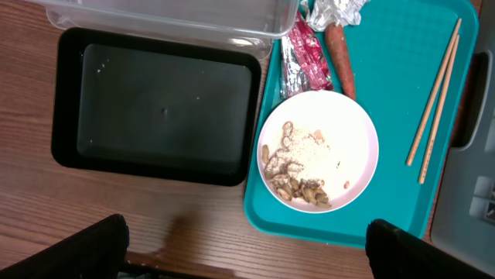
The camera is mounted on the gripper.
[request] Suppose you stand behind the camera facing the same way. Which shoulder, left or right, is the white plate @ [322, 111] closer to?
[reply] right
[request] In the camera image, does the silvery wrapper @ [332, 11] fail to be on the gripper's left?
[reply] yes
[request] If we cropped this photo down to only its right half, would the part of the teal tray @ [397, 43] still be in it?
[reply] yes
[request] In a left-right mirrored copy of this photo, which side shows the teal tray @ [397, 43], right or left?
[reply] left
